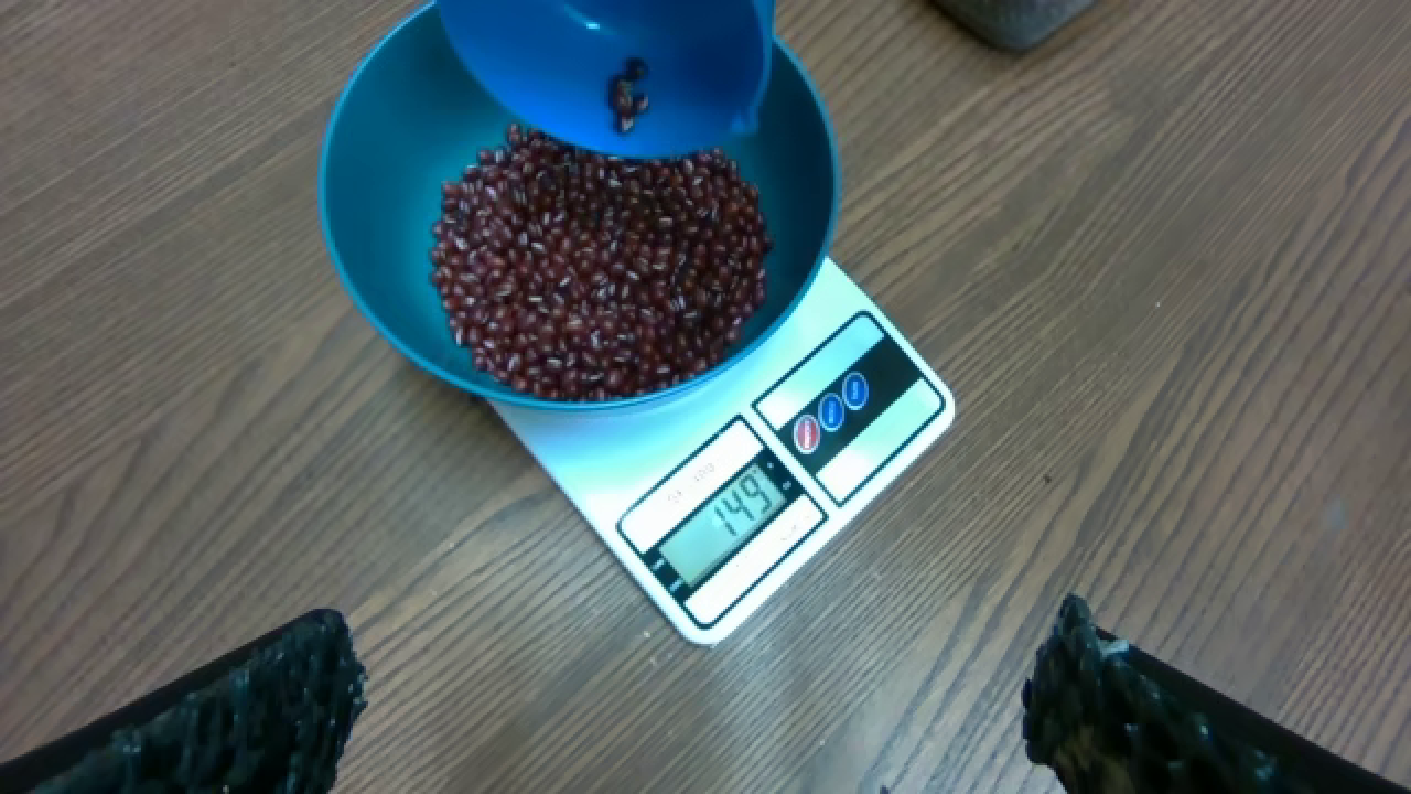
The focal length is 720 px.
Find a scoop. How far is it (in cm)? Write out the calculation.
Location: (545, 51)
Edges: (477, 79), (768, 79)
Size in the image = 768 - 477 = 291 px
Physical size ≈ 8.4 cm
Distance = focal length × physical size / size in the image = 720 × 8.4 / 291 = 20.8 cm
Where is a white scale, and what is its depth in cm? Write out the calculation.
Location: (717, 477)
Edges: (597, 531), (872, 302)
Size in the image = √((872 - 597)² + (531 - 302)²) = 358 px
Physical size ≈ 15.2 cm
Distance = focal length × physical size / size in the image = 720 × 15.2 / 358 = 30.6 cm
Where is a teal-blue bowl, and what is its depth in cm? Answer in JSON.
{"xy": [419, 117], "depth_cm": 26.5}
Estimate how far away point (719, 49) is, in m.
0.20
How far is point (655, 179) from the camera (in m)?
0.29
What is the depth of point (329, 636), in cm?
9.0
